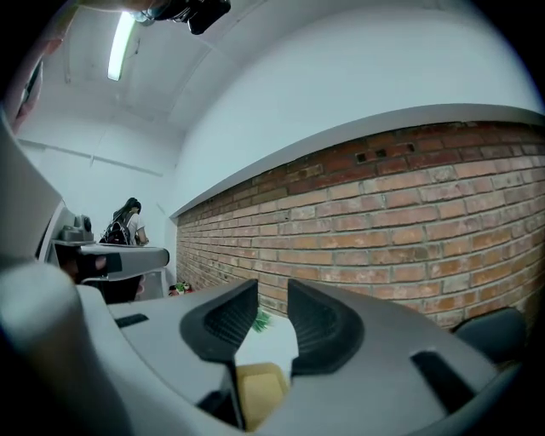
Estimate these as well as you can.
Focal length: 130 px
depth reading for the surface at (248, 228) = 697mm.
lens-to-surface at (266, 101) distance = 553mm.
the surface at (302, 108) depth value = 406mm.
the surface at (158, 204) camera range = 1645mm.
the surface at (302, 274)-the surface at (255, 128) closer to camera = The surface at (302, 274).
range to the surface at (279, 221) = 572mm.
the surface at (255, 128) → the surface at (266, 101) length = 180mm.
